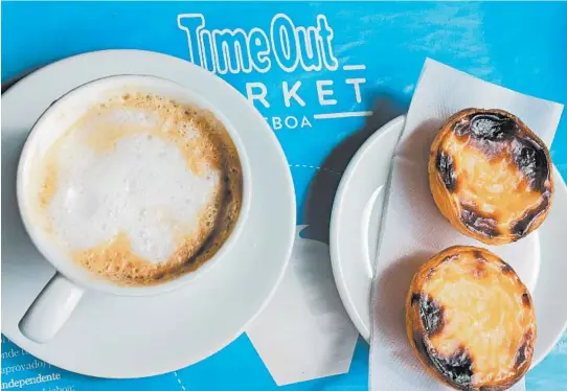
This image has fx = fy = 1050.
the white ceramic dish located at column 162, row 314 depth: 0.514m.
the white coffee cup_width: 0.100m.
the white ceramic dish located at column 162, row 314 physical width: 0.156m.
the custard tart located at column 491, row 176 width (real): 0.073m.
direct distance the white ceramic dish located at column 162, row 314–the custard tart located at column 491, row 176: 0.185m.
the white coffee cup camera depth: 0.468m.
